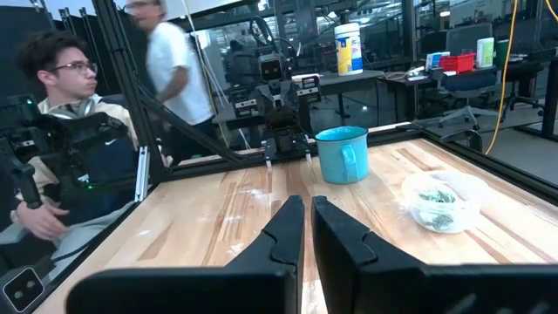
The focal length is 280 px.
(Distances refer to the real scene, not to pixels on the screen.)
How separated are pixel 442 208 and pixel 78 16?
6.075 feet

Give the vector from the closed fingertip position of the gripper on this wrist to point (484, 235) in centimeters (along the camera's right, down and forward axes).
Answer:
(24.7, 8.0, 25.1)

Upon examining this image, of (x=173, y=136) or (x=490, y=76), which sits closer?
(x=173, y=136)

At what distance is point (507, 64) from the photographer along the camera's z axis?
2.205 meters

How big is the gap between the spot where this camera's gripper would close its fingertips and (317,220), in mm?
20

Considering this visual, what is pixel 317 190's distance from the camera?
57.3 cm

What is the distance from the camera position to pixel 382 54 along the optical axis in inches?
125.90

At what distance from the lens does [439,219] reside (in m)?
0.368

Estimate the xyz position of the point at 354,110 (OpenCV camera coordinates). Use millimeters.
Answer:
(688, -468, 2756)

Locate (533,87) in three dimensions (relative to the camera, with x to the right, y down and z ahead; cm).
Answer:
(262.0, -74.4, 293.9)

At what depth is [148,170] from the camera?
2.449 ft

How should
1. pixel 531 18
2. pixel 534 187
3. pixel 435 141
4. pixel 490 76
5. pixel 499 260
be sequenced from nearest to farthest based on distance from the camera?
pixel 499 260, pixel 534 187, pixel 435 141, pixel 490 76, pixel 531 18

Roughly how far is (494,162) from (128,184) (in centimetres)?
81.2

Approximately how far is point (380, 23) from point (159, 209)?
3.293 meters

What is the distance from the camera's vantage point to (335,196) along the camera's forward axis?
20.89 inches

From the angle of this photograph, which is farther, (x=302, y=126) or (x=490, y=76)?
(x=490, y=76)

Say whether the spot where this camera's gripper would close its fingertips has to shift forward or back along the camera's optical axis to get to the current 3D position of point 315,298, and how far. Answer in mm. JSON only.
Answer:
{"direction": "forward", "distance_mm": 204}

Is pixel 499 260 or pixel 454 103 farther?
pixel 454 103

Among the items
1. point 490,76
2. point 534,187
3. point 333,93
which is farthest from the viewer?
point 490,76

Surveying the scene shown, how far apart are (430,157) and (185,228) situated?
0.532 metres

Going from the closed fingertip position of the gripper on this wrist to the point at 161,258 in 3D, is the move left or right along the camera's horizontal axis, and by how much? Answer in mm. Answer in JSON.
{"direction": "left", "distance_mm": 200}

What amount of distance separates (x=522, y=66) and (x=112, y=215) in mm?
2980

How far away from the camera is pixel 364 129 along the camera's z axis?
1.921ft

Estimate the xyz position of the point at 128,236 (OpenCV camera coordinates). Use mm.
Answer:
(-288, 145, 520)

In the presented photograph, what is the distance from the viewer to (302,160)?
758 mm

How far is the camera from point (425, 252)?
1.149 feet

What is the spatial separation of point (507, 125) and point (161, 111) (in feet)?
11.151
